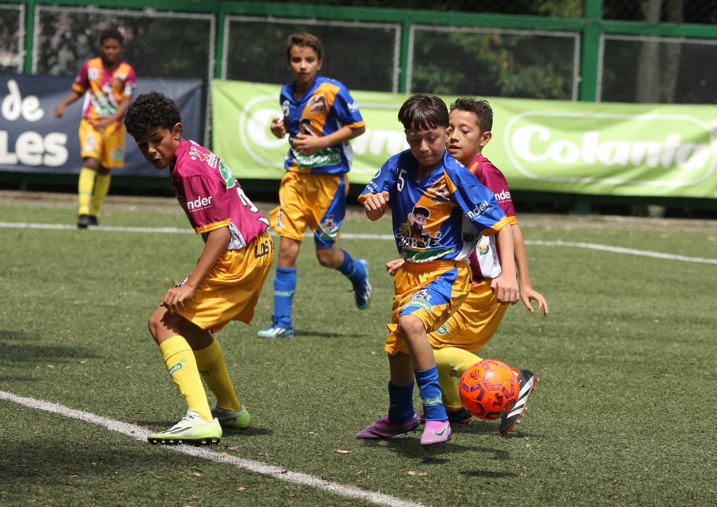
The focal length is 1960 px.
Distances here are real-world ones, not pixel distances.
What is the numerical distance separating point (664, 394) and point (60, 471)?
15.1 feet

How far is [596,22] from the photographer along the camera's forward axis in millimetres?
31016

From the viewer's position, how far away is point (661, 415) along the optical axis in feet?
33.9

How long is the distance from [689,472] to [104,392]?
3407mm

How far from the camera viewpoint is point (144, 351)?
1244 centimetres

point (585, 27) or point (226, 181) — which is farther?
point (585, 27)

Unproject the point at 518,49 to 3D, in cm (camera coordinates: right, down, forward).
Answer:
(254, -322, 3105)

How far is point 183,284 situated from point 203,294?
0.16 meters

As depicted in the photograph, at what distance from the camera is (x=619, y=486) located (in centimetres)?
796

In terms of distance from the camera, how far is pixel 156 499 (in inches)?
283

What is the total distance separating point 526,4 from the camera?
116 ft

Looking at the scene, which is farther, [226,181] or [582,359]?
[582,359]

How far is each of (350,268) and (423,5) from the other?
2104 centimetres

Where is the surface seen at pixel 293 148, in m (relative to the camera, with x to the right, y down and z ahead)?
(-0.50, -0.80, 14.95)

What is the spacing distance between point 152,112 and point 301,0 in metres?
26.2

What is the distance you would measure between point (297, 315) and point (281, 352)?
2708 mm

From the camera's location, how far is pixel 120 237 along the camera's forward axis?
74.1ft

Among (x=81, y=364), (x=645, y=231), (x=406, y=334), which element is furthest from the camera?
(x=645, y=231)

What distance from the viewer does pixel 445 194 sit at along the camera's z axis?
8.81 meters

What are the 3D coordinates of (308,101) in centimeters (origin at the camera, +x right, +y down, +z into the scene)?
(-38, -117, 1500)

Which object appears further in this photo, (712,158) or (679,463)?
(712,158)

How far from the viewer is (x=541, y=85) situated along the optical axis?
31156mm

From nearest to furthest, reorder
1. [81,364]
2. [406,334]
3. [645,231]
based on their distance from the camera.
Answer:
[406,334] < [81,364] < [645,231]
